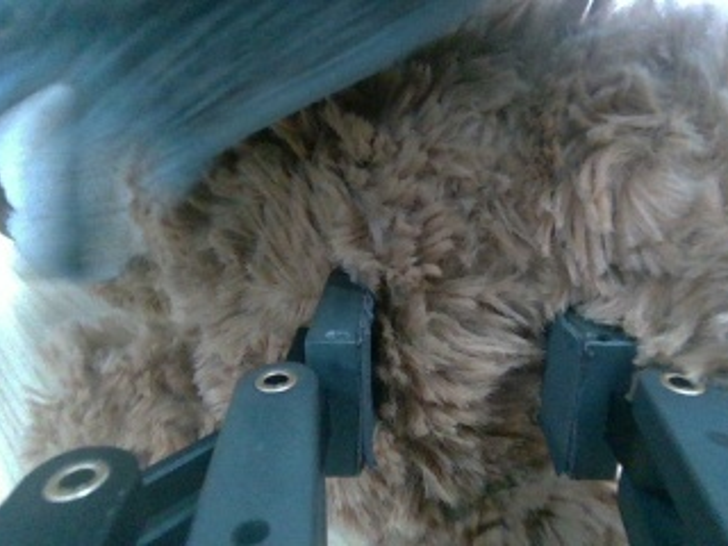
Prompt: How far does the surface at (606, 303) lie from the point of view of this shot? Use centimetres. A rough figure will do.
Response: 8 centimetres.

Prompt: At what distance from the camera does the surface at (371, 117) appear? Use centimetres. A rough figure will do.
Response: 9 centimetres.

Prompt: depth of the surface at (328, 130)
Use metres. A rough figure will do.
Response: 0.10 metres.

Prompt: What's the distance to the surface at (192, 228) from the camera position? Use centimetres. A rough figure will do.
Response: 12 centimetres.

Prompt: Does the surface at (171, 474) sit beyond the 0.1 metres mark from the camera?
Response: No.

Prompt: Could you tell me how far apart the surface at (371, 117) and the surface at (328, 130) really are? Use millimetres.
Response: 9 millimetres.

